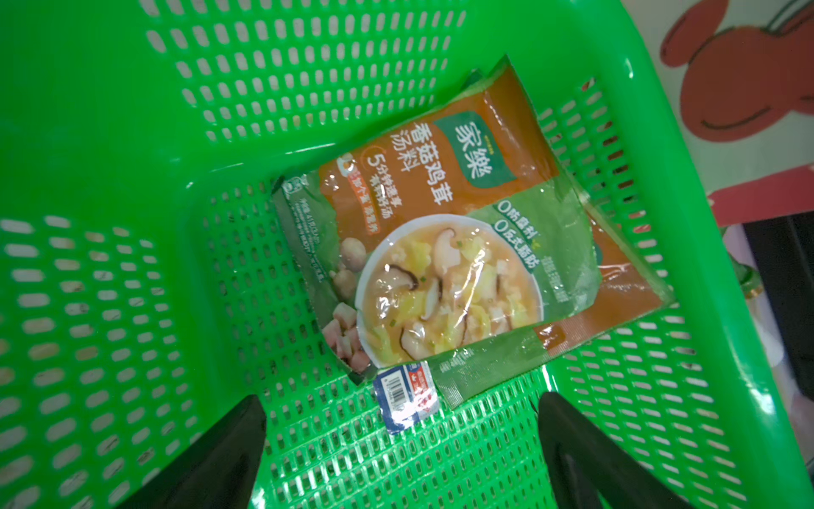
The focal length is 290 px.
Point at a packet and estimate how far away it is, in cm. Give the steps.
Position in the image: (436, 228)
Endpoints: (312, 303), (563, 174)
Apparent span = sqrt((563 - 312)^2 + (303 - 174)^2) = 282 px
Physical span ≈ 14.7 cm
Depth = focal length * physical span / apparent span = 290 * 14.7 / 282 = 15.1 cm
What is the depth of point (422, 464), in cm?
17.0
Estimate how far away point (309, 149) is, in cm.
17.3
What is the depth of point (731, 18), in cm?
11.7
